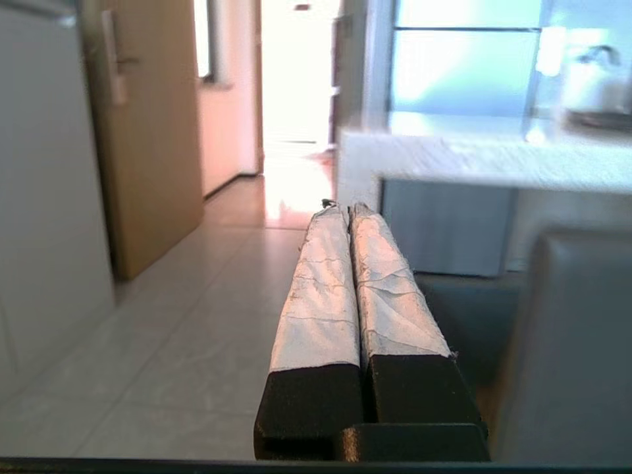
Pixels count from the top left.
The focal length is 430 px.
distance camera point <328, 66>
The camera's distance to point <328, 66> comes out to 13.6 ft.

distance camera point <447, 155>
The camera's distance to point <447, 155> comes out to 1.2 ft.

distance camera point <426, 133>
The camera's distance to point <426, 133> comes out to 1.2 ft.

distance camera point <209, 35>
The camera's distance to point <209, 35> comes out to 12.7 ft.

